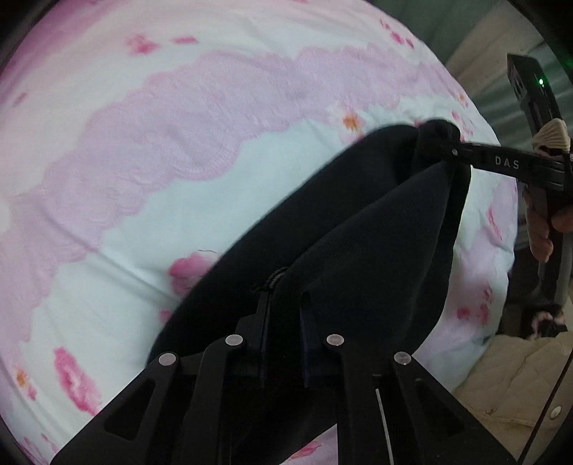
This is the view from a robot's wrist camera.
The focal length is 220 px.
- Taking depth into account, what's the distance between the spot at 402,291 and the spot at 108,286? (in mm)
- 221 mm
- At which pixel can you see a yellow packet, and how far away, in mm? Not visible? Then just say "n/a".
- n/a
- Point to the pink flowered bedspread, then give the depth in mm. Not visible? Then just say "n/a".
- 161,161, 158 mm
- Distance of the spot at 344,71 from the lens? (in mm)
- 243 mm
